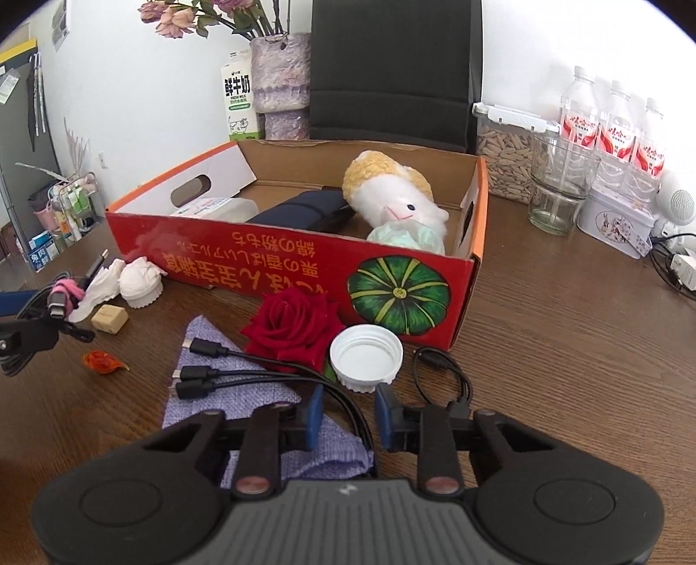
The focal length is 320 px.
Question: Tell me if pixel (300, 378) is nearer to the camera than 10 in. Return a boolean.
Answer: True

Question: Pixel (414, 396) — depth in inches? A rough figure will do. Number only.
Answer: 7

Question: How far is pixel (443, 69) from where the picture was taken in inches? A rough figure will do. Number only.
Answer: 12

